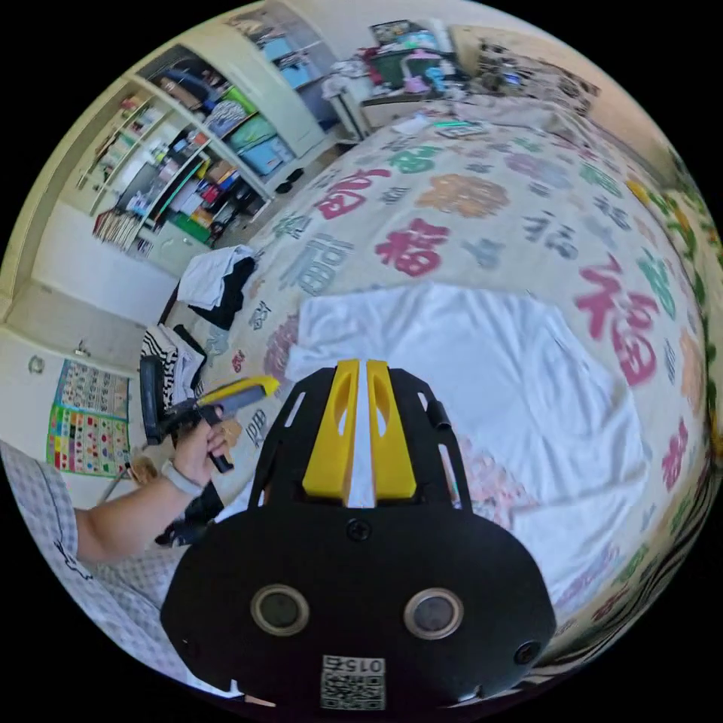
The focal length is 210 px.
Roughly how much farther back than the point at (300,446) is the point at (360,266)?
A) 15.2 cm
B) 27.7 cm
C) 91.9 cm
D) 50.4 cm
B

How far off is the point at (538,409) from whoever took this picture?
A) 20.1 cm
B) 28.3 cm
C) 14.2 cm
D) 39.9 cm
A

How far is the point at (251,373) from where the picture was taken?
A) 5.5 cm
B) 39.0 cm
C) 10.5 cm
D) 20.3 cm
B

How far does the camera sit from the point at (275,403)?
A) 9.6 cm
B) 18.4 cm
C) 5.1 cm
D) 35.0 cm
D

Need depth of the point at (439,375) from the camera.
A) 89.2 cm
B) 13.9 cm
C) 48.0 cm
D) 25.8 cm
D

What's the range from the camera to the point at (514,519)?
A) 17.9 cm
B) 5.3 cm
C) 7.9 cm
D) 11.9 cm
A

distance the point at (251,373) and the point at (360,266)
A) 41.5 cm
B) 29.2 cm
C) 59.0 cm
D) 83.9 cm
B

